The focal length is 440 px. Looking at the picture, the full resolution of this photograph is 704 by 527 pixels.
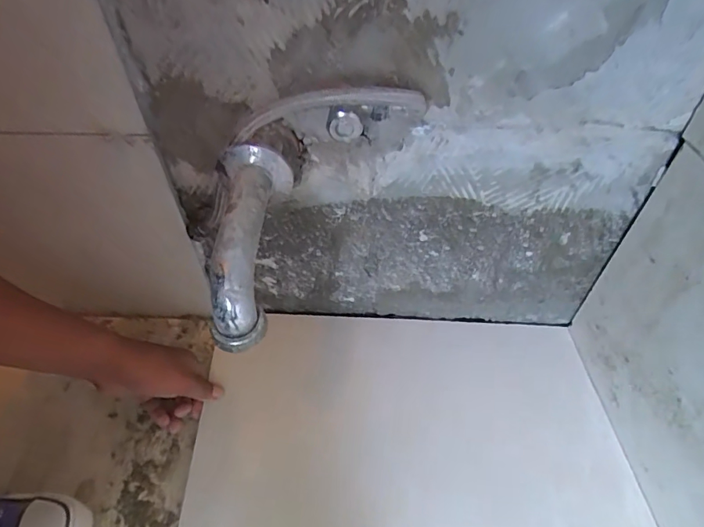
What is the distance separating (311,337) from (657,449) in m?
0.40

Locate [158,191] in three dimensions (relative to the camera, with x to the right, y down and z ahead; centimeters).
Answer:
(-20.5, -7.6, 46.8)

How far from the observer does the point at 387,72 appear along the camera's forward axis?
381mm

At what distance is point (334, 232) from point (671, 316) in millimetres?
351

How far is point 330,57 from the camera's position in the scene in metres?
0.38

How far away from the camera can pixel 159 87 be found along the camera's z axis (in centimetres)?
40.4

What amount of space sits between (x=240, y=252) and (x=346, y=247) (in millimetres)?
223

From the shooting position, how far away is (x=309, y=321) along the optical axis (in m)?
0.60

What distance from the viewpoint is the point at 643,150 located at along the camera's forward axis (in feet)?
1.36

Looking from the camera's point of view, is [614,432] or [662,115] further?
[614,432]

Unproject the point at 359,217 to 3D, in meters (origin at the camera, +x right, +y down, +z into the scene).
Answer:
(0.009, -0.052, 0.502)

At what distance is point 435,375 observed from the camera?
0.54 metres

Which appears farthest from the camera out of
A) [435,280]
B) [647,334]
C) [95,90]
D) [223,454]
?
[435,280]

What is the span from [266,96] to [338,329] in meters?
0.31

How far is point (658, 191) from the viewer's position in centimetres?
42.9

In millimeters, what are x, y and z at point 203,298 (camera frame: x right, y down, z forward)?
(-200, 47, 597)

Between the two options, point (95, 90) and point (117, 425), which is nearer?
point (95, 90)

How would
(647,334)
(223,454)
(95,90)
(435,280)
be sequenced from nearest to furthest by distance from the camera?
(95,90)
(647,334)
(223,454)
(435,280)

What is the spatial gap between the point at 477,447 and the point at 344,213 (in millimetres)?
298

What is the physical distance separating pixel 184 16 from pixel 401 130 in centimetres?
20.7

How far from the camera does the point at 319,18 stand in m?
0.36

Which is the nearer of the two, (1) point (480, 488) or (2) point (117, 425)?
(1) point (480, 488)

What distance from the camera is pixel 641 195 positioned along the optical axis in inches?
17.83
